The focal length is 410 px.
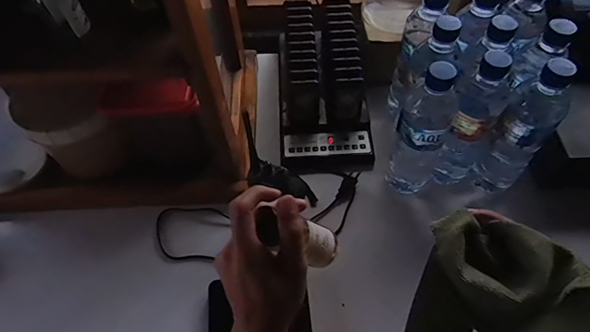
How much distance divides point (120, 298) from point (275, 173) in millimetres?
283

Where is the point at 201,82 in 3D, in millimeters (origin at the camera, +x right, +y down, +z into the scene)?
(-101, -90, 436)

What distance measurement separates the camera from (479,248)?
36.0cm

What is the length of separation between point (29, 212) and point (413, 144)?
0.578 metres

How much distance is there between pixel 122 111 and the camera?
1.660ft

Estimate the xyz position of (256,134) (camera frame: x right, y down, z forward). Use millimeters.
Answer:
(-66, -54, 699)

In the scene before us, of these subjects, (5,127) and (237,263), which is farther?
(5,127)

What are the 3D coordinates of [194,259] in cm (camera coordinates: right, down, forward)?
(-14.0, 12.9, 56.1)

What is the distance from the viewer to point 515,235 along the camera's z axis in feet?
1.146

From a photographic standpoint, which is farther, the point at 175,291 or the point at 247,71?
the point at 247,71

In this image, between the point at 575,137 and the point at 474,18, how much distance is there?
0.216 m

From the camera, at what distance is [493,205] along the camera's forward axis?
2.018 ft

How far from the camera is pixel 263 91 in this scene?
75.0 cm

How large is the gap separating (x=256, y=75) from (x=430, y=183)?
0.361 metres

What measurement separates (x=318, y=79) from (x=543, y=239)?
1.209 feet

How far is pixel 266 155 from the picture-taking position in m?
0.704

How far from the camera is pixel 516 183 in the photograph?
61.6cm

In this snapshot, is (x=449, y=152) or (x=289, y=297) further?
(x=449, y=152)

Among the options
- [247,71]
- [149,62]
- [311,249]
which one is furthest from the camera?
[247,71]

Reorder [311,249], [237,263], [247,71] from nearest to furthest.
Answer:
[237,263] < [311,249] < [247,71]

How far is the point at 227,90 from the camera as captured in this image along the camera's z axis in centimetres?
67.0

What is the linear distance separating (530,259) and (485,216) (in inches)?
1.98

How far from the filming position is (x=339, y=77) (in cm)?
60.9
